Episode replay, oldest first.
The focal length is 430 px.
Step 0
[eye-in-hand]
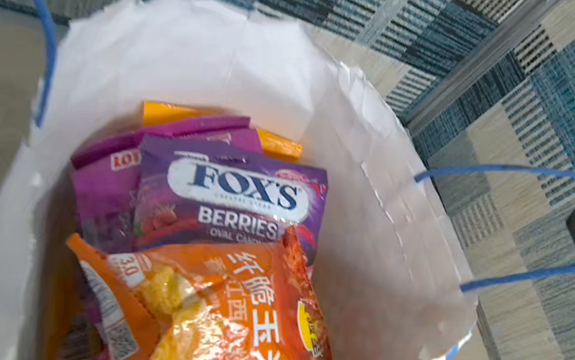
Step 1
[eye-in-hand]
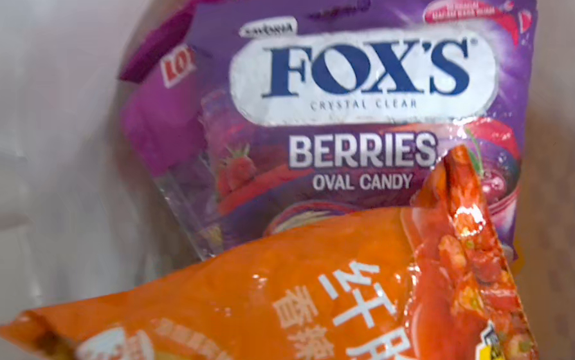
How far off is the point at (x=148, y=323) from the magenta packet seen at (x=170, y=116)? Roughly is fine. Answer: 0.09 m
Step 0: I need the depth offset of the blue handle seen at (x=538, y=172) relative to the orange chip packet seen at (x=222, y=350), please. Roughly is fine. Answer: 0.46 m
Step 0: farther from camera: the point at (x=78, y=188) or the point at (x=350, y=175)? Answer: the point at (x=350, y=175)
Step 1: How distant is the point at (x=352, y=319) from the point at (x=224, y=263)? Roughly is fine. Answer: 0.04 m
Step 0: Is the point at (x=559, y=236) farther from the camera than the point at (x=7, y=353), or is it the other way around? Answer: the point at (x=559, y=236)
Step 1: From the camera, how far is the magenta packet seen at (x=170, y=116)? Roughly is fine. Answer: 0.19 m
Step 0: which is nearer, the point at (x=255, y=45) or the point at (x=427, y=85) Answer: the point at (x=255, y=45)
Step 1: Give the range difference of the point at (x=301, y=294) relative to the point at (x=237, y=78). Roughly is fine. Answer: -0.06 m
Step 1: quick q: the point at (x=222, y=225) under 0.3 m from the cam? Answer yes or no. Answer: yes
